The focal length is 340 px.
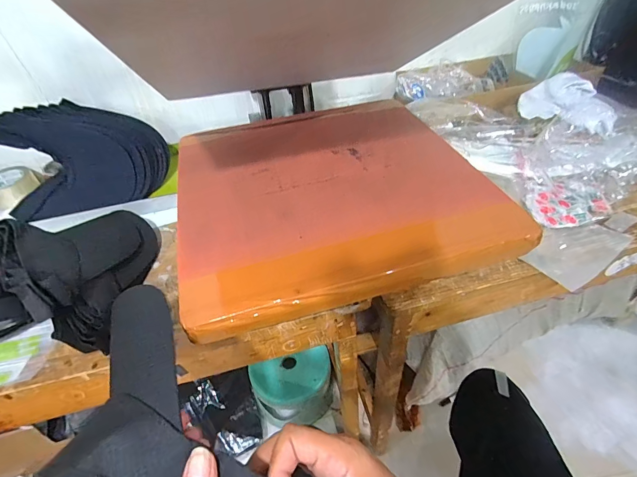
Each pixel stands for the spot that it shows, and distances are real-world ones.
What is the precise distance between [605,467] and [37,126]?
1.59 meters

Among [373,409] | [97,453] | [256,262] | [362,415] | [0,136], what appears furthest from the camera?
[362,415]

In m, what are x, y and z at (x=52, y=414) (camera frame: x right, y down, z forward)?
(-0.381, 0.252, 0.485)

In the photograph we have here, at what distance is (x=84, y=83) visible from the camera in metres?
0.69

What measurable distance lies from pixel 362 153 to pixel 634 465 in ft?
3.93

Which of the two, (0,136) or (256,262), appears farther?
(0,136)

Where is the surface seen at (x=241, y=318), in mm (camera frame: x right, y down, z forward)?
(-69, 72, 306)

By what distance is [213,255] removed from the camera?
0.36m

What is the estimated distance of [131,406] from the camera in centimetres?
25.7

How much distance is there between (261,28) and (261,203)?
0.43 m

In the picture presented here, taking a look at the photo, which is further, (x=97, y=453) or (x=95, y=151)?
(x=95, y=151)

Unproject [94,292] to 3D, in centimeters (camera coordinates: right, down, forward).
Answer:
(-29.9, 7.2, 45.3)

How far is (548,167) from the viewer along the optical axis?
1.939 ft

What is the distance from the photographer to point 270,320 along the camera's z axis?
310mm

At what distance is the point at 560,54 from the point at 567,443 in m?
1.06

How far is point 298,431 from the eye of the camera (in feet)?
0.81

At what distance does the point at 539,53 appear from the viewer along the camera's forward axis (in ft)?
2.67

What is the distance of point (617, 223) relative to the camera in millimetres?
545

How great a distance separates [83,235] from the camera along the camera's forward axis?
0.50 metres

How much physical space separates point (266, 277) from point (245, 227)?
0.249 feet

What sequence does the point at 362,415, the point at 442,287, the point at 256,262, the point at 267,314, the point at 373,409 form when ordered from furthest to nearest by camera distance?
the point at 362,415
the point at 373,409
the point at 442,287
the point at 256,262
the point at 267,314

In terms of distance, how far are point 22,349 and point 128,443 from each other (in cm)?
35.3

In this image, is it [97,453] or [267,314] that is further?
[267,314]
